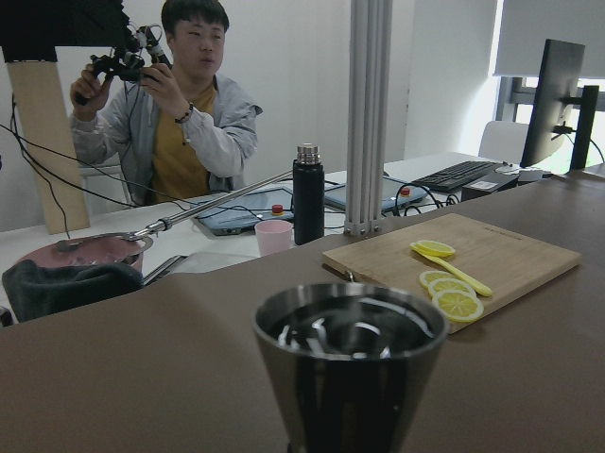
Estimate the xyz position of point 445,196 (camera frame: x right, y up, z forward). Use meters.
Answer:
(0.434, 0.098, 1.339)

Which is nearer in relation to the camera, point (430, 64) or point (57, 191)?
point (57, 191)

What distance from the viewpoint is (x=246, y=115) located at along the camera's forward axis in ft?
4.609

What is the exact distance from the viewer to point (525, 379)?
43.6cm

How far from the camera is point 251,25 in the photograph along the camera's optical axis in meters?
2.577

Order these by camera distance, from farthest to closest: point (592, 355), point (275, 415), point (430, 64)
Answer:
point (430, 64), point (592, 355), point (275, 415)

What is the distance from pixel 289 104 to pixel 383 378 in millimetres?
2849

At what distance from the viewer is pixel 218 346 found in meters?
0.484

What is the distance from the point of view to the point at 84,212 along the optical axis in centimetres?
108.4

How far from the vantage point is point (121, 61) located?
105.7 cm

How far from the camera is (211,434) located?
37.1 centimetres

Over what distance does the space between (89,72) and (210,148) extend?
0.349 metres

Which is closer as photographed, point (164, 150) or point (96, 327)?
point (96, 327)

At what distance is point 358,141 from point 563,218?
47.9cm

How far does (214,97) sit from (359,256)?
95.2cm

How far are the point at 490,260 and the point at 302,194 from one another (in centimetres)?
41.8

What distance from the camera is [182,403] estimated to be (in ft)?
1.326

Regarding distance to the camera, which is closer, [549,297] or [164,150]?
[549,297]

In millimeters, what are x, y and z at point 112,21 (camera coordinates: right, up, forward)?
(-435, 477, 1004)

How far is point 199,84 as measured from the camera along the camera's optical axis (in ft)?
4.453

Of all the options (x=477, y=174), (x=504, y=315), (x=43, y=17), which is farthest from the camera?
(x=477, y=174)

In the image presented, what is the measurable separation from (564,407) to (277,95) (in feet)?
8.688

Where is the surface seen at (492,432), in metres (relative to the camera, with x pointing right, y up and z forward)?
(0.161, -0.174, 0.374)
